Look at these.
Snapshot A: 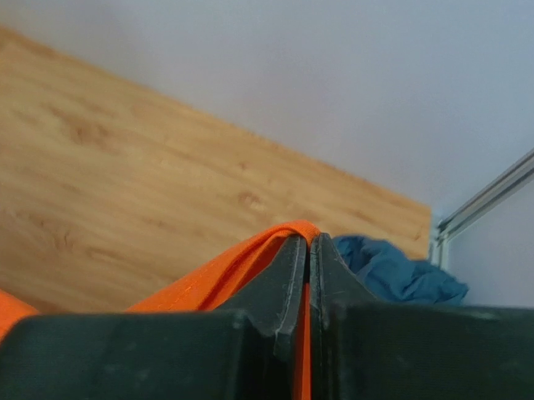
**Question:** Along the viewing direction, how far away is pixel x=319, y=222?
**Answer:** 737 mm

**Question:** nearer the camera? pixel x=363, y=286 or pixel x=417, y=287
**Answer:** pixel x=363, y=286

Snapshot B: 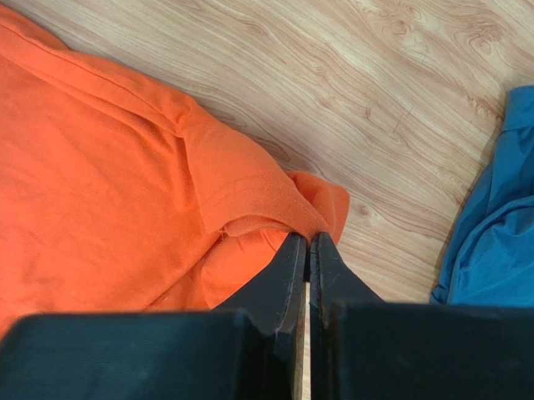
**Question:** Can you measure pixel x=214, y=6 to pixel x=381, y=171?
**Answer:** 188 mm

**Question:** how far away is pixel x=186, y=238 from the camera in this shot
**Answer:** 314 mm

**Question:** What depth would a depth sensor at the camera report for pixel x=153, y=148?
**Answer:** 302 mm

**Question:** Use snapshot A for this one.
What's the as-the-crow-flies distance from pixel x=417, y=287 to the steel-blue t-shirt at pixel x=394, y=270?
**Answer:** 60 mm

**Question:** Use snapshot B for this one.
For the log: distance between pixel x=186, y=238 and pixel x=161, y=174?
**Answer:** 51 mm

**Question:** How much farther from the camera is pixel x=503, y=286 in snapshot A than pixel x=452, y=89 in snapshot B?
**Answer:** 265 mm

